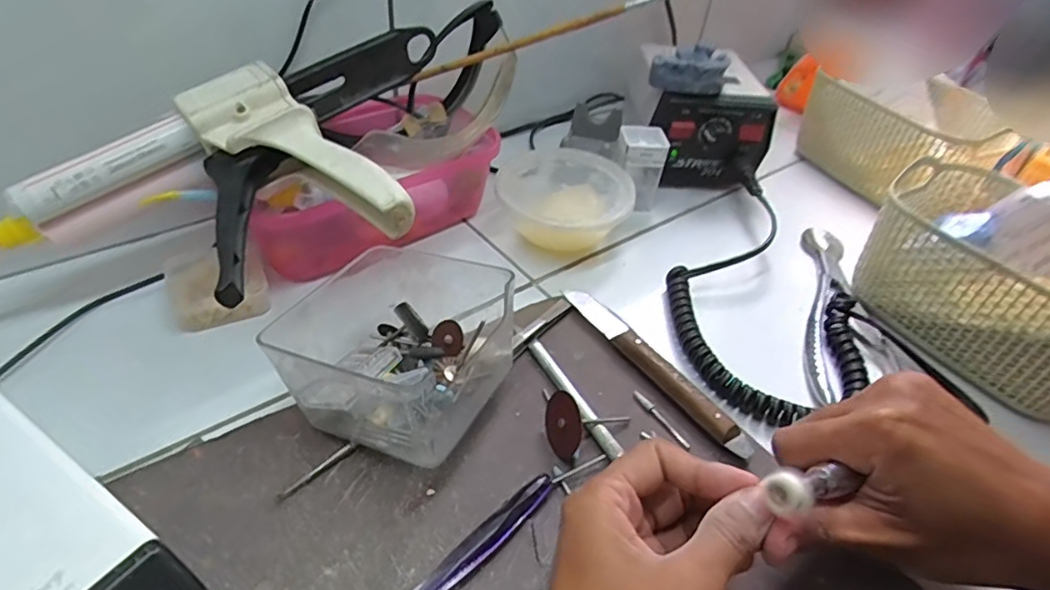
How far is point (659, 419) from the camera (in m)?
0.33
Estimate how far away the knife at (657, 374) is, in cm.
35.6
